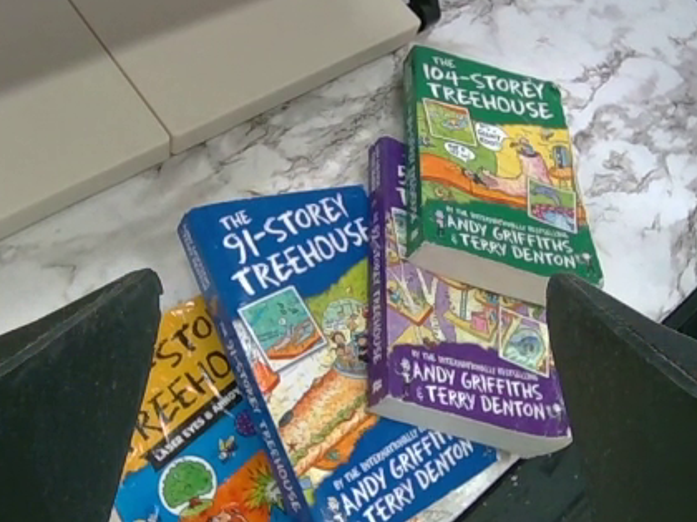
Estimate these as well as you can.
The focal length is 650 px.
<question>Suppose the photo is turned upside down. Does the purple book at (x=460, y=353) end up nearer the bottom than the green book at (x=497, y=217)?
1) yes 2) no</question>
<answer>2</answer>
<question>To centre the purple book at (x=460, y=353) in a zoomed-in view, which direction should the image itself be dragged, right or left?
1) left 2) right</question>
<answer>1</answer>
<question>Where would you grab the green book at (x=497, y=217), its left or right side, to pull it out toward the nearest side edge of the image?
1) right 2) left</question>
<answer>1</answer>
